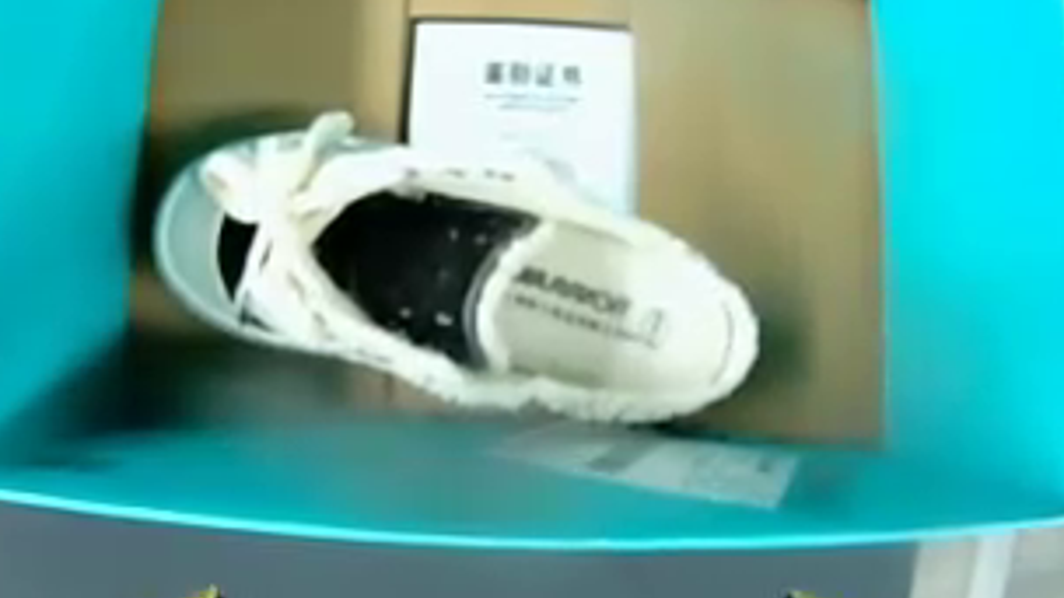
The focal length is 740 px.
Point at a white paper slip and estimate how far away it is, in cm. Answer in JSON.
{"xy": [544, 89], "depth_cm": 34.4}
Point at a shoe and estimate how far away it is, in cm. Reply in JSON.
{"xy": [488, 288], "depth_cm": 26.0}
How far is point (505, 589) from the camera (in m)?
0.349
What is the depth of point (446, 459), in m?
0.276
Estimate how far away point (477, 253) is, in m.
0.266
